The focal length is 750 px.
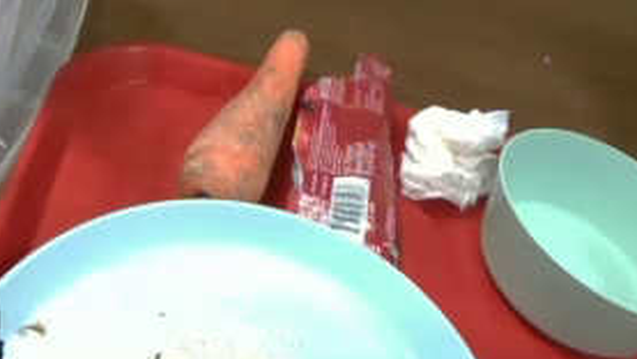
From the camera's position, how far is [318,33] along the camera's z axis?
1.544 ft

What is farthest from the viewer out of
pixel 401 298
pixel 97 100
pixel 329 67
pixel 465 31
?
pixel 465 31

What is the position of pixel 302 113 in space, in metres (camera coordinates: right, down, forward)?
(-0.007, -0.032, 0.363)

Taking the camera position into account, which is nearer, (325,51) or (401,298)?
(401,298)

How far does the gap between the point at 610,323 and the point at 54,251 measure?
220 millimetres

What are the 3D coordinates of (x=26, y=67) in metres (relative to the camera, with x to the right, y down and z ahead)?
(-0.132, -0.051, 0.344)

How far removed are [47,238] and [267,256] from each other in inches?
3.30

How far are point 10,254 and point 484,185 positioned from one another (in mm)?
223

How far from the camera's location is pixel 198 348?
0.894ft

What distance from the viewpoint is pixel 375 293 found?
30.6cm

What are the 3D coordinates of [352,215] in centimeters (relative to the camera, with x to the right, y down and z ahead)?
(1.6, 1.5, 33.3)

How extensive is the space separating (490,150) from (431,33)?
0.167 m

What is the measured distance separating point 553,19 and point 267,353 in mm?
443

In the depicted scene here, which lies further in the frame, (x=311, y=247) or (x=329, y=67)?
(x=329, y=67)

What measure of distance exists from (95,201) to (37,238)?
0.029m

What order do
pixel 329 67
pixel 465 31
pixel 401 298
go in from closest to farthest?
1. pixel 401 298
2. pixel 329 67
3. pixel 465 31

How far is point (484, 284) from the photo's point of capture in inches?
13.90

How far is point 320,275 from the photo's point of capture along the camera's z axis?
307 millimetres

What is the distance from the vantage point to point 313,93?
37.1cm

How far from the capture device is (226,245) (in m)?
0.301

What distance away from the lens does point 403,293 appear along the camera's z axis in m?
0.304

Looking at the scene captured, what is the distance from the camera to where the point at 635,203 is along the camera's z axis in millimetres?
386
